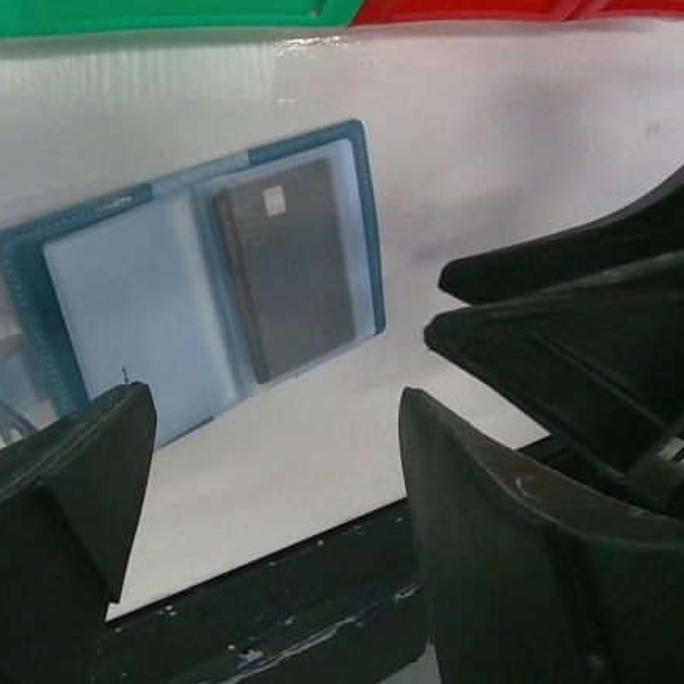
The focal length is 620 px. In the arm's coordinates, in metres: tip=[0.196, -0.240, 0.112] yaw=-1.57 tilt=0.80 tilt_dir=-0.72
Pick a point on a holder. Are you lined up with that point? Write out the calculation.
Holder: pixel (193, 297)
Spot straight below the gripper: (143, 306)
Gap right in the image ~ 0.021 m
Gap up in the image ~ 0.000 m
Image right, in the arm's axes = (cos(yaw), sin(yaw)) = (cos(-1.57), sin(-1.57)) = (0.001, -1.000)
Image up, in the arm's axes = (-sin(yaw), cos(yaw)) = (1.000, 0.001)
Move = gap right * image right + gap up * image up = 0.021 * (0.001, -1.000) + 0.000 * (1.000, 0.001) = (0.000, -0.021) m
Target = tip + move = (0.196, -0.240) + (0.000, -0.021) = (0.196, -0.261) m
Distance to move = sqrt(0.000**2 + (-0.021)**2) = 0.021 m
Lined up (within 0.02 m)? 0.021 >= 0.02, so no
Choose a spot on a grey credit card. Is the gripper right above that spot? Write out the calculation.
Grey credit card: pixel (289, 272)
Spot straight below the gripper: (143, 306)
Gap right in the image ~ 0.064 m
Gap up in the image ~ 0.004 m
Image right, in the arm's axes = (cos(yaw), sin(yaw)) = (cos(-1.57), sin(-1.57)) = (0.001, -1.000)
Image up, in the arm's axes = (-sin(yaw), cos(yaw)) = (1.000, 0.001)
Move = gap right * image right + gap up * image up = 0.064 * (0.001, -1.000) + 0.004 * (1.000, 0.001) = (0.004, -0.064) m
Target = tip + move = (0.196, -0.240) + (0.004, -0.064) = (0.200, -0.304) m
Distance to move = sqrt(0.004**2 + (-0.064)**2) = 0.064 m
Lined up (within 0.02 m)? 0.064 >= 0.02, so no
